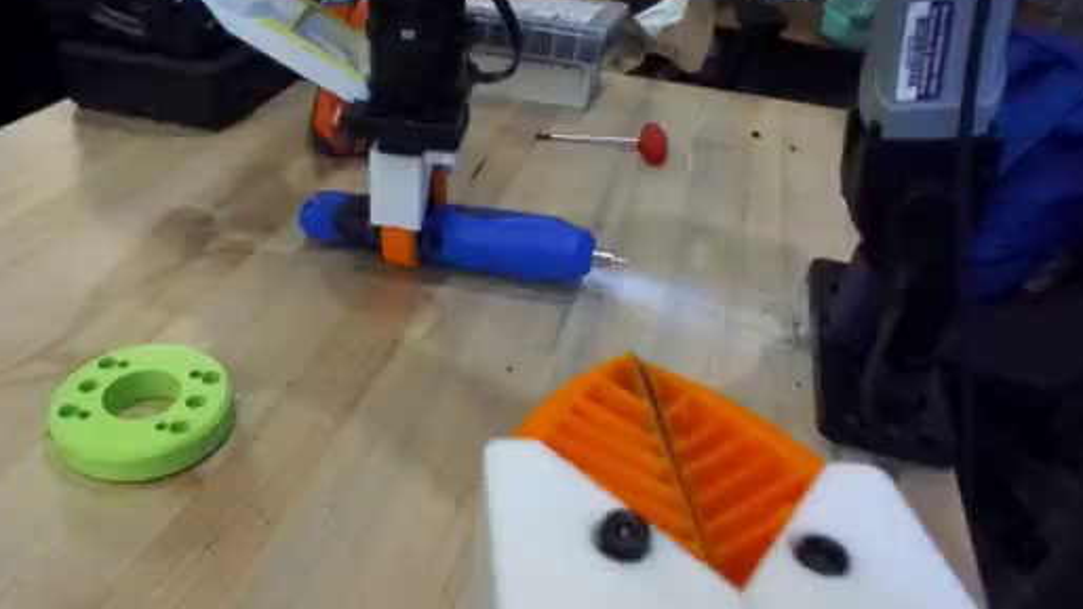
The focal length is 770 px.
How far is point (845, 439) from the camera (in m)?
0.418
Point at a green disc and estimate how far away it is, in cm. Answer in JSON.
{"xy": [144, 403], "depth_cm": 41.0}
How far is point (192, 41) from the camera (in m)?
0.666
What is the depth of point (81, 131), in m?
0.696
